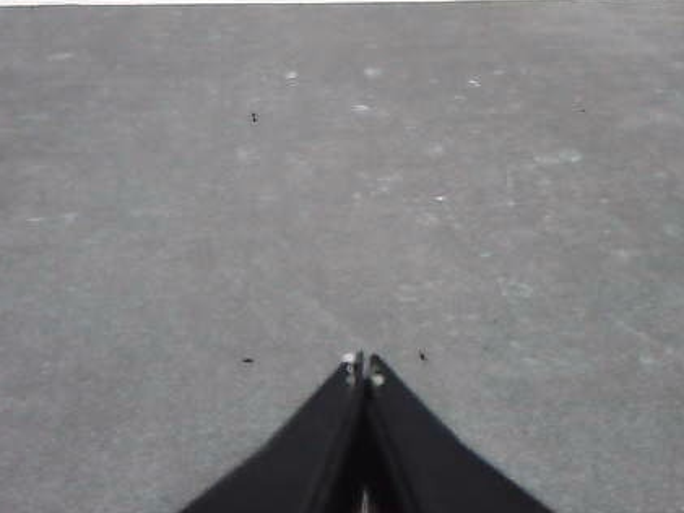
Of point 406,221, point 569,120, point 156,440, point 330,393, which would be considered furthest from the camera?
point 569,120

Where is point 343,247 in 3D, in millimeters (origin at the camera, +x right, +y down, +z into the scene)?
(1, -5, 380)

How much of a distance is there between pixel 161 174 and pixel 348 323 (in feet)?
0.58

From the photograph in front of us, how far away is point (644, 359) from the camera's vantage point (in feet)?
1.02

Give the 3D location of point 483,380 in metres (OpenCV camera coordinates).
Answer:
(0.058, 0.051, 0.302)

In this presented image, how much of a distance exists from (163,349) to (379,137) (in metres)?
0.23

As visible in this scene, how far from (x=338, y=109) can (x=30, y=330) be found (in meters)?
0.27

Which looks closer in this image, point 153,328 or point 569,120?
point 153,328

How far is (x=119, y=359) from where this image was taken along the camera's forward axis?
0.31 m

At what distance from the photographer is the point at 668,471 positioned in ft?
0.87

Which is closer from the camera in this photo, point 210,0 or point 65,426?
point 65,426

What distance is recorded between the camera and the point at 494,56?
619 mm

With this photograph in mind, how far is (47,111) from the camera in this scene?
0.51m

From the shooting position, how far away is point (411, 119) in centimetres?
51.1

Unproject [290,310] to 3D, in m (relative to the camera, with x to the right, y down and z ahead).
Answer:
(-0.024, 0.025, 0.338)

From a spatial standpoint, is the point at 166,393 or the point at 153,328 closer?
the point at 166,393

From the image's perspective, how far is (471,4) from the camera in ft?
2.43

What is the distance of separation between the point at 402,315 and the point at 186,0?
0.51 m

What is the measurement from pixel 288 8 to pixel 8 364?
511mm

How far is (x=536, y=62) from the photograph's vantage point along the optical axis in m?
0.60

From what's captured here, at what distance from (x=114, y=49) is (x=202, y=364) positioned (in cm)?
40.3

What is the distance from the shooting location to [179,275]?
0.36m

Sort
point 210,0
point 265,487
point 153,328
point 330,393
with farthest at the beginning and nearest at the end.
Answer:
1. point 210,0
2. point 153,328
3. point 330,393
4. point 265,487
